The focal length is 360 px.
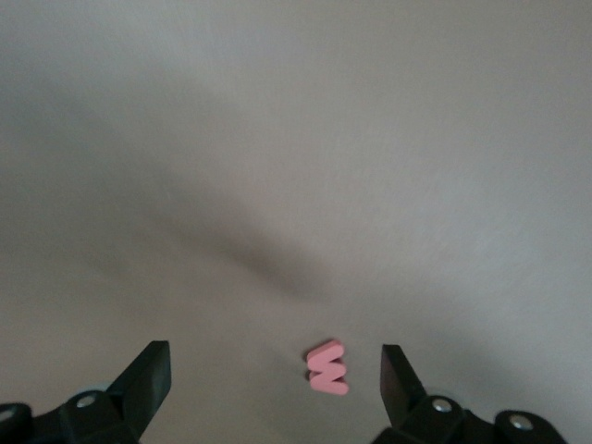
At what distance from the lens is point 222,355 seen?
232mm

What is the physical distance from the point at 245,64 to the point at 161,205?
95 millimetres

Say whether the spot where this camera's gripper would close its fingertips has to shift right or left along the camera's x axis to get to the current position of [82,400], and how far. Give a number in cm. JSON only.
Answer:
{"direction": "left", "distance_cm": 5.3}

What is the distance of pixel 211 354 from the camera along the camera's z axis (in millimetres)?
232

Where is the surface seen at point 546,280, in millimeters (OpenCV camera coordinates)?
(162, 36, 233)

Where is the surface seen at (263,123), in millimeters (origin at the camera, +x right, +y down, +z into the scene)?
(-21, -59, 207)

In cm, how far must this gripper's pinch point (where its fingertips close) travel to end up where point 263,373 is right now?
8.1

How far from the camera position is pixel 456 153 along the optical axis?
215mm

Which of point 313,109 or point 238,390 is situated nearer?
point 313,109

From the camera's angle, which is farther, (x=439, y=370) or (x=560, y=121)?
(x=439, y=370)

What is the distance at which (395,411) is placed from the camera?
126mm

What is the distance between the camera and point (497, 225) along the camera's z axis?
0.224 meters

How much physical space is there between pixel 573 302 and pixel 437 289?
9.4cm

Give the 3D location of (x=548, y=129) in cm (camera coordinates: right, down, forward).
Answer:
(15.0, -5.8, 21.4)

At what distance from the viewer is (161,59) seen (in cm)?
19.9

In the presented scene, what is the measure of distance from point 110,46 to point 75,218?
0.101 metres

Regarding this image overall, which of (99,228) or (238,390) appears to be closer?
(99,228)

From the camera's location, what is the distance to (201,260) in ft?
0.722

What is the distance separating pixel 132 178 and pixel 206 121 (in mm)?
55

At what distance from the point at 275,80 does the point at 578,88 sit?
0.179 meters

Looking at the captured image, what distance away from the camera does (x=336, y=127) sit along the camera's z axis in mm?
209

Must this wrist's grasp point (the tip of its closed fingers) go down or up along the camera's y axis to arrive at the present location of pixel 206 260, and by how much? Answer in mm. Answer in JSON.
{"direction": "up", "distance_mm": 41}

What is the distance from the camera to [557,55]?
20.7cm

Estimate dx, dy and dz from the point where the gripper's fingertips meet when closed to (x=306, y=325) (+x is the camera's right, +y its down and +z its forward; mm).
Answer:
(15, 2, 67)

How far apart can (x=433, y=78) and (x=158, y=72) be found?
6.17 inches
